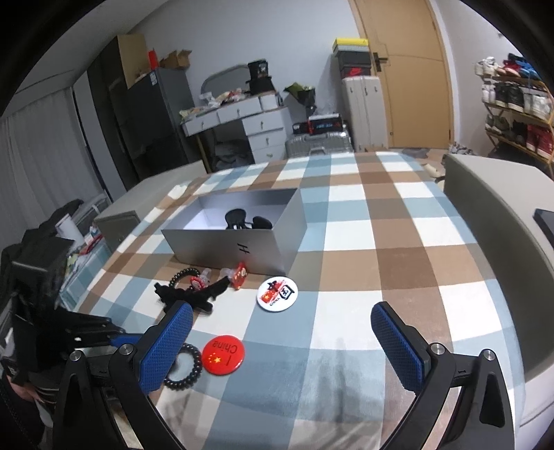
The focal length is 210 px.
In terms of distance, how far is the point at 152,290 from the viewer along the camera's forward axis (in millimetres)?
268

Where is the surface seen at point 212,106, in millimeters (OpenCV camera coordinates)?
(-634, -1199, 1551)

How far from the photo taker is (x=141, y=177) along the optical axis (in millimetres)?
2152

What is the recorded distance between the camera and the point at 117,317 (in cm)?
23.3

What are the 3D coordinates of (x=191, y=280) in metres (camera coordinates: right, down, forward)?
(-0.110, 0.047, 0.237)

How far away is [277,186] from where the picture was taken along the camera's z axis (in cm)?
45.8

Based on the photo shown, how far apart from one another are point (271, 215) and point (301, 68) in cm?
203.0

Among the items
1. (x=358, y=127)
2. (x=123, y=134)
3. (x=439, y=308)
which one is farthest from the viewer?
(x=123, y=134)

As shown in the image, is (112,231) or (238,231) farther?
(112,231)

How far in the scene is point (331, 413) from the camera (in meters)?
0.114

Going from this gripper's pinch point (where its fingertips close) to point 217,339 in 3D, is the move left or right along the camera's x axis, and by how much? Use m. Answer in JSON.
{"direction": "left", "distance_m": 0.064}

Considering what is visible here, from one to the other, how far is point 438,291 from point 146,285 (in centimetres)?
38.5

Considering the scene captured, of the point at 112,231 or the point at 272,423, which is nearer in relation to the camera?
the point at 272,423

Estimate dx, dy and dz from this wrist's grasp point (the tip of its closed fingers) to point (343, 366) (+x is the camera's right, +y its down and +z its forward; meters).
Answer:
(0.047, 0.063, 0.014)

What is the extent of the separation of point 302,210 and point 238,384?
21.9 centimetres

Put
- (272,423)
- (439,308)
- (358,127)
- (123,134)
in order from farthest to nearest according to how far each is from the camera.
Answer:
1. (123,134)
2. (358,127)
3. (439,308)
4. (272,423)

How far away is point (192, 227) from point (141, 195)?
0.450m

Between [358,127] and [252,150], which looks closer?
[358,127]

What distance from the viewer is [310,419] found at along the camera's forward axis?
0.373 ft

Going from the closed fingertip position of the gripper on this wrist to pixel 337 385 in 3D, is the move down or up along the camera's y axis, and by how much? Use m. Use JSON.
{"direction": "down", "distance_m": 0.073}

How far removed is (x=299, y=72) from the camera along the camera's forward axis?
1.568 metres

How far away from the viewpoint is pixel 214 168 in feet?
6.643

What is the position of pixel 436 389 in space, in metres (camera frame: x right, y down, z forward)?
(0.049, 0.047, 0.042)

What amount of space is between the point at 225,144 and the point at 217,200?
1.930m

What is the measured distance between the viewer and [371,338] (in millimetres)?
156

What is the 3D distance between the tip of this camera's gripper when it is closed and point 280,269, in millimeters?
105

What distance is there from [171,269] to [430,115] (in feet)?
8.043
